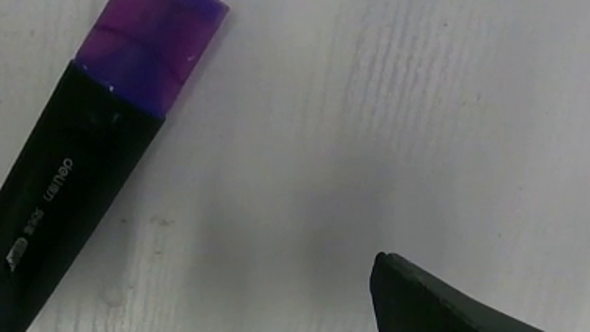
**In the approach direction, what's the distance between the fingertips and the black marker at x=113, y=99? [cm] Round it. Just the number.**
3

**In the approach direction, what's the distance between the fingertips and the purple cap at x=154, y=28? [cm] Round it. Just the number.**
4

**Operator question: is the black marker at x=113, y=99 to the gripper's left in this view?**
yes

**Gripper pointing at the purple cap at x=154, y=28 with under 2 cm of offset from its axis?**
no

